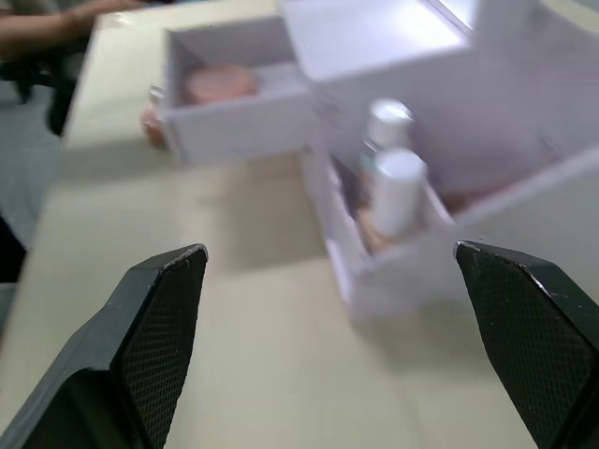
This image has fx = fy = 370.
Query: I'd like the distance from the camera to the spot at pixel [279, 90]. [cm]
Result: 32.3 centimeters.
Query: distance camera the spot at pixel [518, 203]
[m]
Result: 0.182 meters.
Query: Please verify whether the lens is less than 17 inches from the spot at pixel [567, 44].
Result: Yes.
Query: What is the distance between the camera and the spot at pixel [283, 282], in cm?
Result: 28.0 centimeters.
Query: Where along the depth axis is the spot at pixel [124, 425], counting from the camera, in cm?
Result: 6.0 centimeters.
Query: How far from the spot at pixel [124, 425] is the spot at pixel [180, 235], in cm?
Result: 26.8 centimeters.
